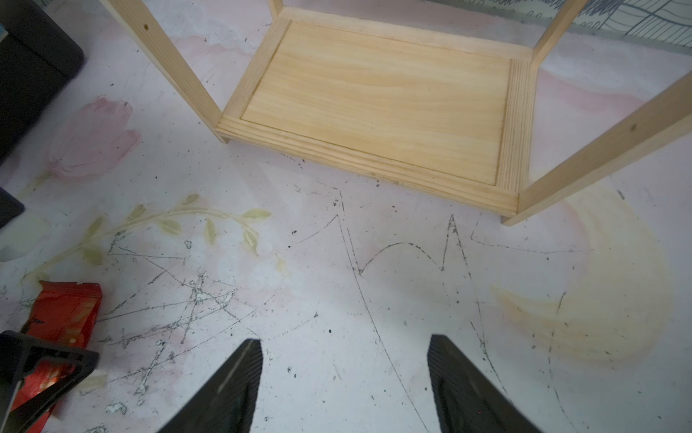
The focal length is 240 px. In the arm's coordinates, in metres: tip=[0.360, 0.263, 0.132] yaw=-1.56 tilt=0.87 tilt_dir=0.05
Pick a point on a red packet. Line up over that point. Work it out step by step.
Red packet: pixel (61, 320)
Spot straight below the gripper: (350, 335)
Offset right in the picture ~ -0.244 m
Offset up in the picture ~ 0.010 m
Picture right, in the arm's axes = (cos(yaw), sin(yaw)) = (cos(-1.56), sin(-1.56)) = (0.011, -1.000)
Picture up, in the arm's axes = (-sin(yaw), cos(yaw)) = (1.000, 0.011)
Move = offset right * picture right + offset up * picture up = -0.244 * (0.011, -1.000) + 0.010 * (1.000, 0.011) = (0.007, 0.244) m
Goal = tip + move = (0.360, 0.263) + (0.007, 0.244) = (0.367, 0.507) m
Length of the move = sqrt(0.007**2 + 0.244**2) = 0.244 m
Already lined up (within 0.02 m)? 0.244 >= 0.02, so no
